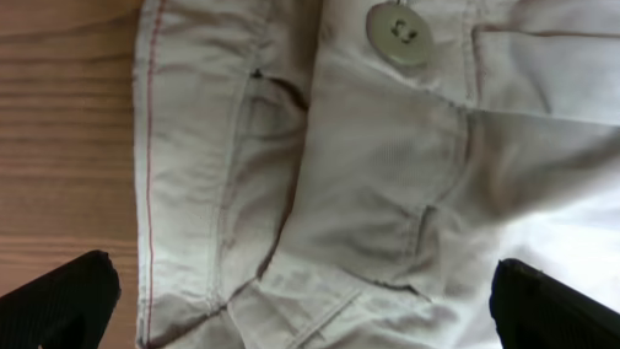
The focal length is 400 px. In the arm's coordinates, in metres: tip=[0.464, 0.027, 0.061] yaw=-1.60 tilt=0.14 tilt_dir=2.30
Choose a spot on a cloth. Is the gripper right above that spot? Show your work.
Cloth: at (350, 176)
Where the gripper would land: (321, 135)
Offset right in the picture ≈ 0.013 m
Offset up in the picture ≈ -0.019 m
Picture right, in the arm's axes = (cos(yaw), sin(yaw)) = (cos(-1.60), sin(-1.60)) = (-0.029, -1.000)
Picture up, in the arm's axes = (-sin(yaw), cos(yaw)) = (1.000, -0.029)
Move = offset right · picture right + offset up · picture up = 0.013 · (-0.029, -1.000) + (-0.019) · (1.000, -0.029) = (-0.019, -0.012) m
Goal = tip + move = (0.464, 0.027) + (-0.019, -0.012) = (0.445, 0.015) m
Length of the move = √((-0.019)² + (-0.012)²) = 0.022 m
Lined up (within 0.02 m)? 0.022 ≥ 0.02, so no
